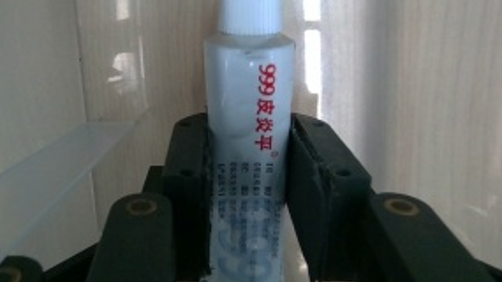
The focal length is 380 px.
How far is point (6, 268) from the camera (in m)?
0.061
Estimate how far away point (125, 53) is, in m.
0.119
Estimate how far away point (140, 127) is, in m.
0.125
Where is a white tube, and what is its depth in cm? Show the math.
Pixel: (251, 55)
Opposite edges: (214, 145), (286, 147)
Apparent size = √((286 − 214)² + (147 − 145)²) = 72 px
Actual size ≈ 1.7 cm
Distance = focal length × actual size ÷ apparent size = 380 × 1.7 ÷ 72 = 9.0 cm
